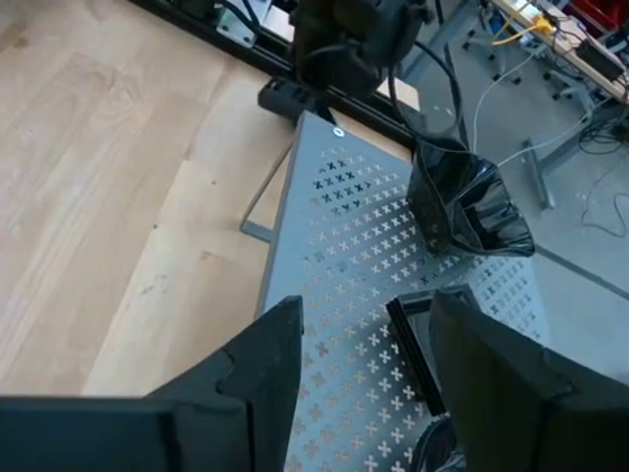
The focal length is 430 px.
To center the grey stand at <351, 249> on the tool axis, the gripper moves 0.009m to the right and 0.045m down.
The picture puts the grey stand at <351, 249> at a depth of 0.269m.
